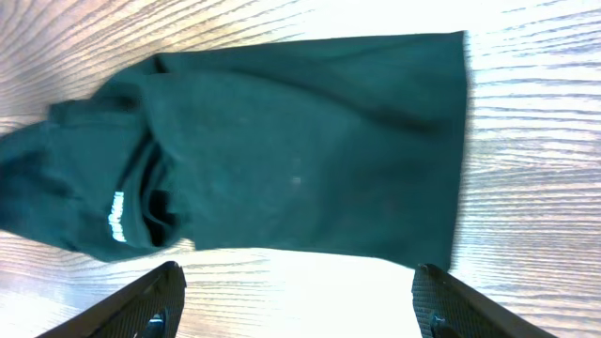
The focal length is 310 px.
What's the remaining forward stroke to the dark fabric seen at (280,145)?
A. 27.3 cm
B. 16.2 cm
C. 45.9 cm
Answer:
B
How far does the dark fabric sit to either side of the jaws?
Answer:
Left: 1.5 cm
